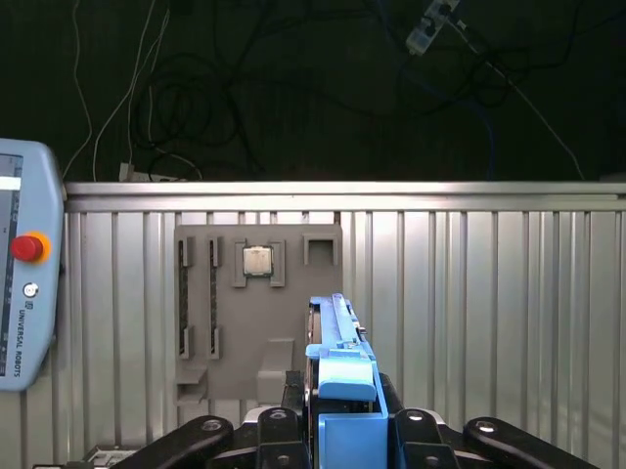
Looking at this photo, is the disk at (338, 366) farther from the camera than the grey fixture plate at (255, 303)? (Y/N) N
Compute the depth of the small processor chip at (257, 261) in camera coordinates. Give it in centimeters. 46.4 cm
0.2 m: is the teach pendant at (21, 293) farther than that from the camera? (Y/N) Y
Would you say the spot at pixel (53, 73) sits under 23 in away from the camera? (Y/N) N
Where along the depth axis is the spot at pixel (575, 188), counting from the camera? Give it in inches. 19.2 in
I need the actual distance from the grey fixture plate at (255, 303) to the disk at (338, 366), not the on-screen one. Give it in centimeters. 35.7 cm
